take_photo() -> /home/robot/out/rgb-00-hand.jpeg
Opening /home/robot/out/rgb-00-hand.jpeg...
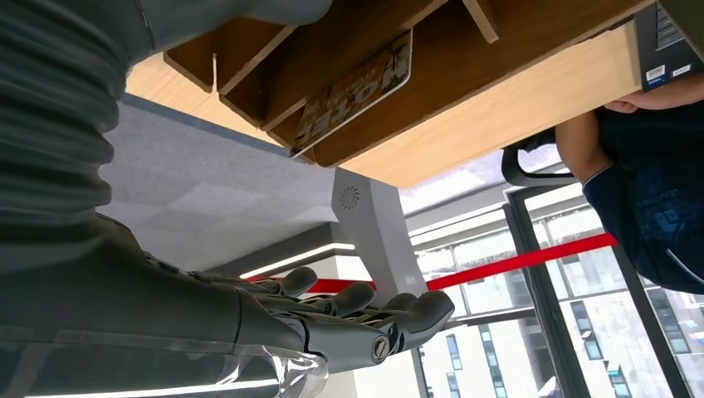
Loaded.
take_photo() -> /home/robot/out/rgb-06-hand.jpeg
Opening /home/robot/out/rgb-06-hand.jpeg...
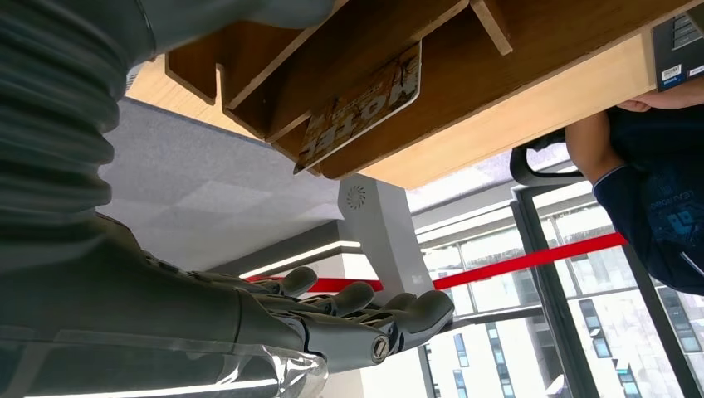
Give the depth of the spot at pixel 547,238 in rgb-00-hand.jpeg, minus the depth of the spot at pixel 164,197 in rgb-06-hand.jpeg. 1.77 m.
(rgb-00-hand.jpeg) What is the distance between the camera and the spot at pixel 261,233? 3.68 m.
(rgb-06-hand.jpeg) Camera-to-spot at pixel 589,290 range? 3.70 m.
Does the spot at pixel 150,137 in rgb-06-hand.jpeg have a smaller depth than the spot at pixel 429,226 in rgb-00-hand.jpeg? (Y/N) Y.
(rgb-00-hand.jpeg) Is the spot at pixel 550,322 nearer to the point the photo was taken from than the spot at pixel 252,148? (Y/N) N.
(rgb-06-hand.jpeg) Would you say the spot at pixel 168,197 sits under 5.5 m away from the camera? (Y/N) Y.
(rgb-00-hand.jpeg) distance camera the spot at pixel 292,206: 3.11 m.
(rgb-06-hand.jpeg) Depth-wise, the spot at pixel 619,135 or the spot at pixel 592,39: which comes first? The spot at pixel 592,39.
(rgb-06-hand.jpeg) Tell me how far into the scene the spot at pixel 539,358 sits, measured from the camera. 3.91 m.
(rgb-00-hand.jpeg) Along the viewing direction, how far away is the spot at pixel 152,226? 3.00 m.
